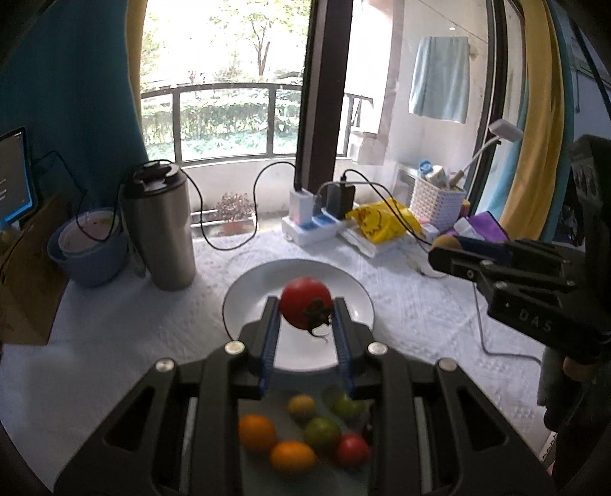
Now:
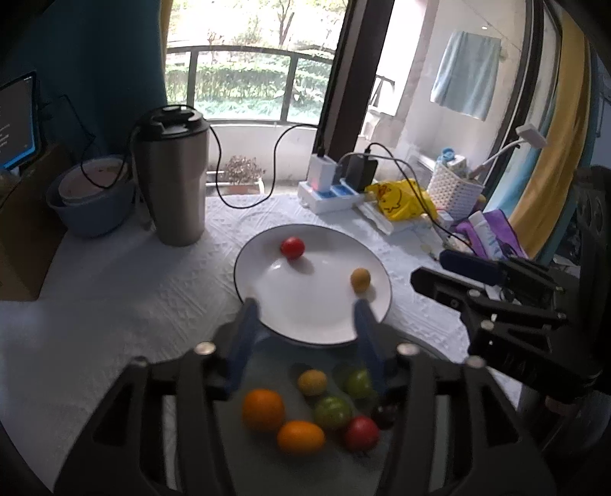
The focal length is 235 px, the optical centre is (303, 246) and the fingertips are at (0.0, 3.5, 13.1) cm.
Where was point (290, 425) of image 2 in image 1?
[281, 446]
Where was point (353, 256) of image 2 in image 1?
[336, 285]
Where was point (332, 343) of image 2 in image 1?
[319, 368]
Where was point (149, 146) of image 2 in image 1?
[135, 203]
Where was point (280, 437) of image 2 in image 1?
[273, 457]
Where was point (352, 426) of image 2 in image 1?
[342, 444]
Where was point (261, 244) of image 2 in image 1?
[248, 282]
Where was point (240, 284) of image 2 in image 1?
[228, 322]
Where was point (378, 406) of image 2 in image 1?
[367, 424]
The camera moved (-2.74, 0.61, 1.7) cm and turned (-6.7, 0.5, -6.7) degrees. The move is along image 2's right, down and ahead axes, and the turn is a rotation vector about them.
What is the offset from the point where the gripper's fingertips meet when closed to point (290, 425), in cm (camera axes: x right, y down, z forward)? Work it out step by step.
In image 1: (281, 446)
Lens distortion: too large to triangulate
Estimated depth ~ 13.7 cm
Right of the camera ~ -1.0 cm
Down from the camera ~ 13.4 cm
From the fingertips = (right, down, depth) - fingertips = (-1.0, 13.4, 13.7) - (0.0, 3.5, 13.1) = (-1.0, 9.9, 0.6) cm
Between the fingers? no
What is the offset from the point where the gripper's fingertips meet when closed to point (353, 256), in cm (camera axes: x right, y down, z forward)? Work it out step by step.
In image 1: (336, 285)
Lens distortion: small
With the camera's turn undone = (336, 285) rotated by (6.7, -0.5, 6.7) degrees = (330, 261)
Disparity in x = 330 - 353 = -23 px
Pixels from centre = 330 - 303 = 27 px
Depth = (focal length * move right - pixels from centre * move ahead) / disparity = (235 * (-2.74) - 27 * 1.7) / (-23) = (-643.9 - 45.9) / (-23) = -689.8 / (-23) = 30.0 cm
Right of the camera = (x - centre x) * depth / focal length = (353 - 303) * 30.0 / 235 = 6.4 cm
Down from the camera = (y - centre y) * depth / focal length = (256 - 246) * 30.0 / 235 = 1.3 cm
From the fingertips = (right, down, depth) - fingertips = (6.4, 1.3, 30.0) - (0.0, 3.5, 13.1) = (6.4, -2.2, 16.9) cm
Between the fingers? no
